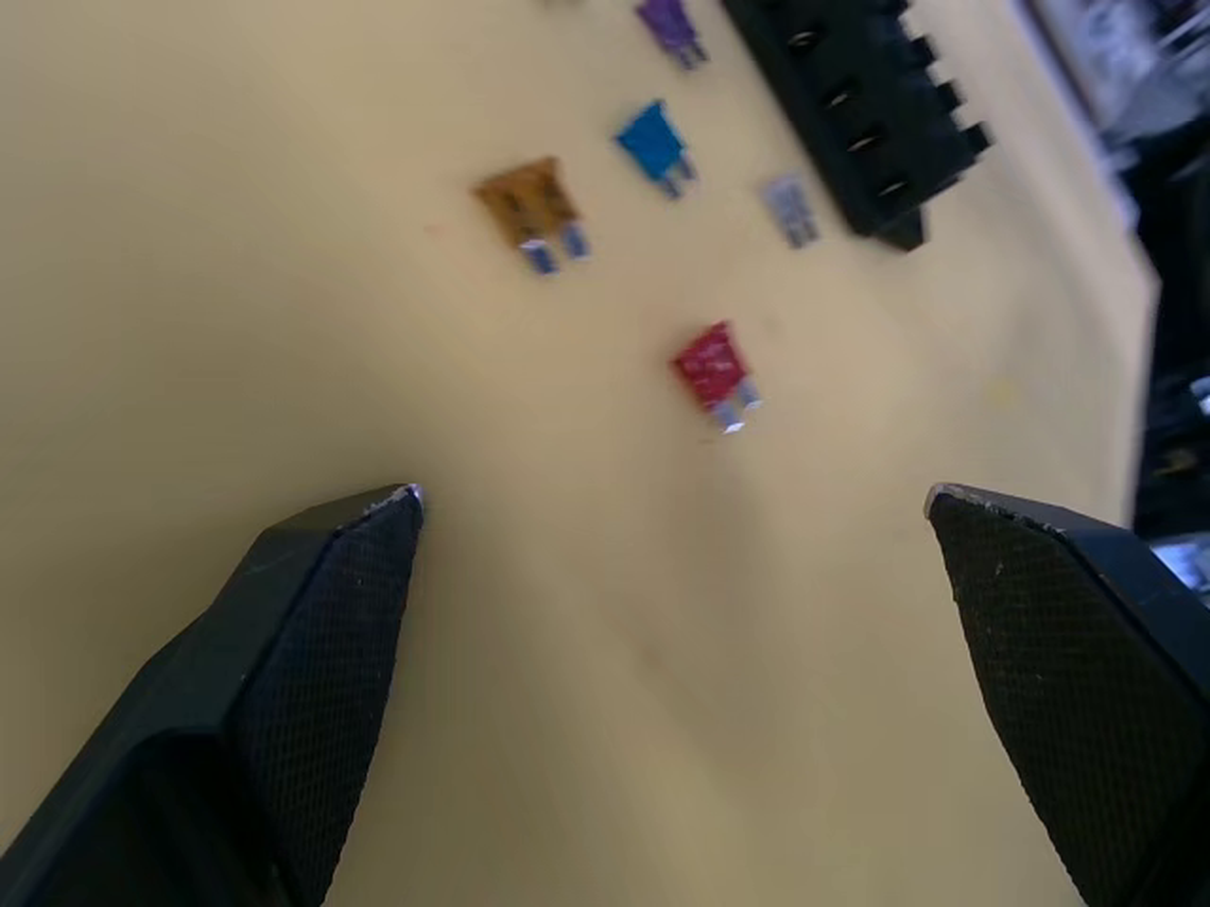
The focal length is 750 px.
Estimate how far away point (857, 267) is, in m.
0.226
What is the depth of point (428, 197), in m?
0.120
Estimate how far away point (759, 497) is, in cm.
14.8
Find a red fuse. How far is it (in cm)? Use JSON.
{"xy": [717, 369], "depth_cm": 15.1}
